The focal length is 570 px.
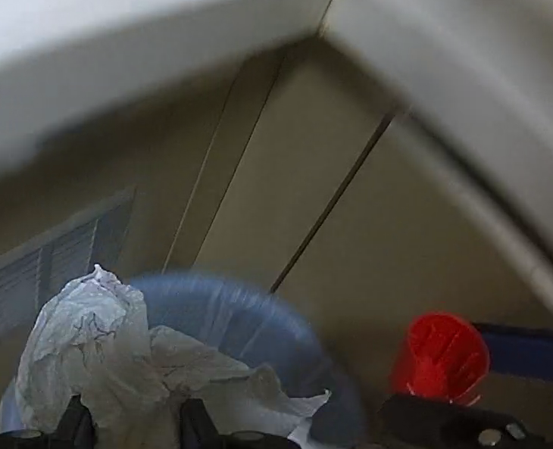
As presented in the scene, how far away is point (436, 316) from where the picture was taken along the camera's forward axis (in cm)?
21.0

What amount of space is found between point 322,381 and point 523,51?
0.871 feet

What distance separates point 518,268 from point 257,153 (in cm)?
18.5

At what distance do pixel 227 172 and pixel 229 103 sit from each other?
0.272 ft

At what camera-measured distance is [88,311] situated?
144 millimetres

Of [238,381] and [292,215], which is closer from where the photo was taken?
[238,381]

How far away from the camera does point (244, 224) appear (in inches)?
16.49

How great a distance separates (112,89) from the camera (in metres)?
0.183

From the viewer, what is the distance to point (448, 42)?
237mm

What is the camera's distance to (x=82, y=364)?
0.449 ft

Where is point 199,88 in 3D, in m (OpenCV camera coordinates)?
(-0.037, -0.069, 0.277)

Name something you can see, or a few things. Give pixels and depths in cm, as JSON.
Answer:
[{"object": "crumpled white tissue", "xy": [110, 370], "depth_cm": 13.7}, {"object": "blue bag", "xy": [261, 317], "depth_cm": 41.5}, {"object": "red cap", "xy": [447, 355], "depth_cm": 20.9}]

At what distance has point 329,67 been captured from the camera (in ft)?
1.023

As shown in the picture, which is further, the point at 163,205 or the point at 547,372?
the point at 163,205

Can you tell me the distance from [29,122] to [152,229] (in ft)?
0.655

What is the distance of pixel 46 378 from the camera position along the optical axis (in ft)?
0.444

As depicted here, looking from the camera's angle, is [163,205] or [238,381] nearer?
[238,381]

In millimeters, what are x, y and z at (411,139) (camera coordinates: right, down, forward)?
(74, -46, 297)
